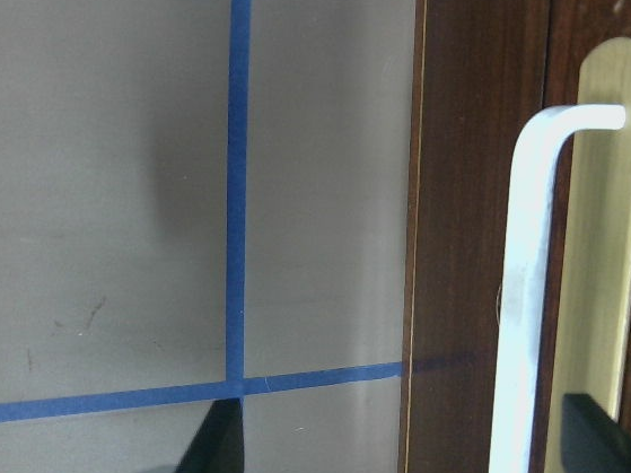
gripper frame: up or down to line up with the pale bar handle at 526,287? Up
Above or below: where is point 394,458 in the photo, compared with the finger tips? Below
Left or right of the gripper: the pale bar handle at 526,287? Right
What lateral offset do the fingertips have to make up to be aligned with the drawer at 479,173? Right: 4.4 cm
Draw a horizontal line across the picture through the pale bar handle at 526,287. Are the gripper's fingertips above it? No
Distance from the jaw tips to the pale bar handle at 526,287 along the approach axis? 0.6 cm
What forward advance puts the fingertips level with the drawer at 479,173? 9.6 cm
